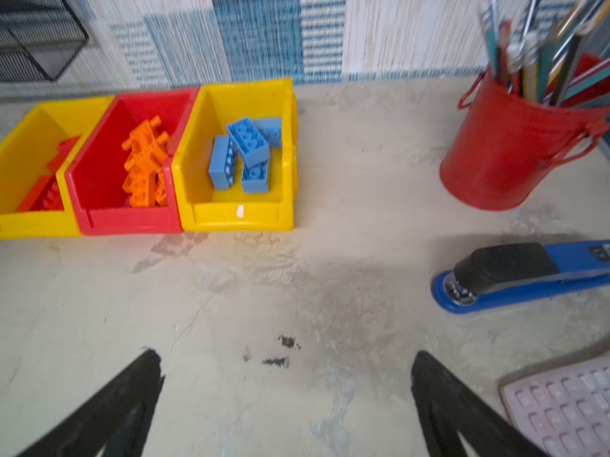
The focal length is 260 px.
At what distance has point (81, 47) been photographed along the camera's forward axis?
40.6 centimetres

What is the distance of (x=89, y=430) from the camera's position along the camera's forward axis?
2.34 inches

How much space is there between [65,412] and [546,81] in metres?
0.46

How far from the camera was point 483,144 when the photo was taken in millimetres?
254

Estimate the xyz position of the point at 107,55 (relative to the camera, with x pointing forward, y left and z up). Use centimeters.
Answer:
(46.0, 37.8, 31.1)

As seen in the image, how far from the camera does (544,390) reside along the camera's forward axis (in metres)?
0.20

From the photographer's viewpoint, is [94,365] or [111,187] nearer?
[94,365]

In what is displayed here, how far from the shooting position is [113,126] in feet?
1.02

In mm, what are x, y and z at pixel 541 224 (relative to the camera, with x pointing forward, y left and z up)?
(286, -244, 4)

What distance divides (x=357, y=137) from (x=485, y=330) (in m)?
0.26

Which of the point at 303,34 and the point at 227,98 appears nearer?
the point at 227,98

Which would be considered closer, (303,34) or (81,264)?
(81,264)

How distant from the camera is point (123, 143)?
0.33 m

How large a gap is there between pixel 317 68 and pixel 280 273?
0.38m

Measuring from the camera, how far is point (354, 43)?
17.23 inches

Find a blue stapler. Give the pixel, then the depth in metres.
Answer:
(530,273), 0.201 metres

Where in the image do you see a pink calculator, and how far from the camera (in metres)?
(590, 399), 0.197 metres

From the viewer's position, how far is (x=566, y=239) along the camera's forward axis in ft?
0.91

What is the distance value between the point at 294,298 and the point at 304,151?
7.72 inches
